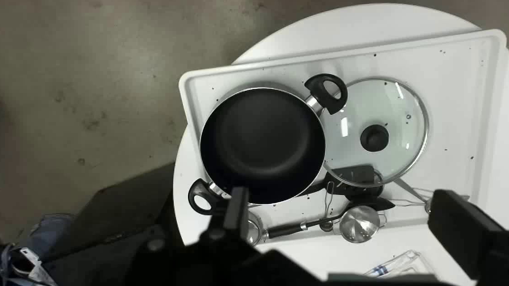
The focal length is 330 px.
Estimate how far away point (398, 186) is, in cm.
82.2
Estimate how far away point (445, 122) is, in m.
0.75
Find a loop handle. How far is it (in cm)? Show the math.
Location: (325, 98)
Edge pixels: (315, 75), (344, 106)
Span in the image = sqrt((344 - 315)^2 + (106 - 75)^2) = 42 px
Real span ≈ 7.6 cm
Depth = focal length * real span / span in the image = 330 * 7.6 / 42 = 59.7 cm
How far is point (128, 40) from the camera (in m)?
1.34
